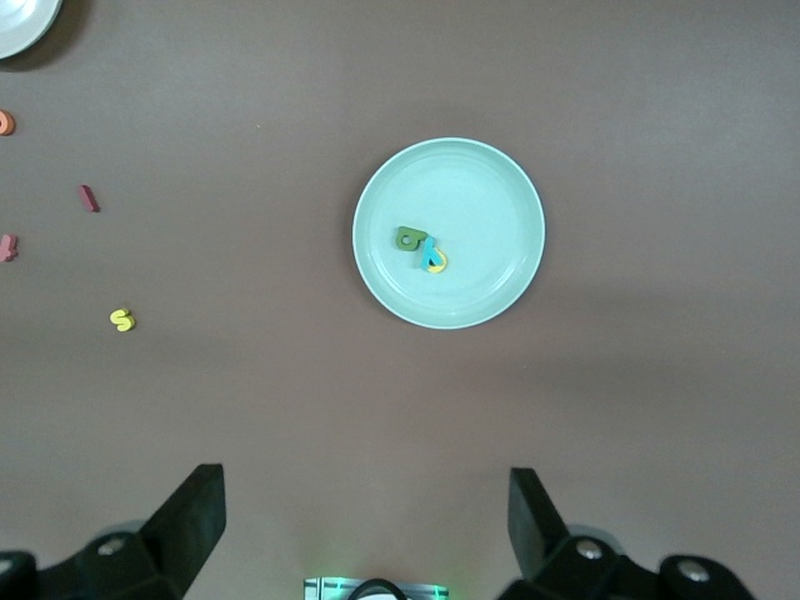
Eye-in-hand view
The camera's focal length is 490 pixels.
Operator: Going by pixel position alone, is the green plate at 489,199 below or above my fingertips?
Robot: above
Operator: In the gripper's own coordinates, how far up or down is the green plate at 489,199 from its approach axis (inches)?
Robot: up by 5.0 in
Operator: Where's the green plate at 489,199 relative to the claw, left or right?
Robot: right
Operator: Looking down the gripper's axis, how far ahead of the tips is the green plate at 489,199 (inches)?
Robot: roughly 14.2 in
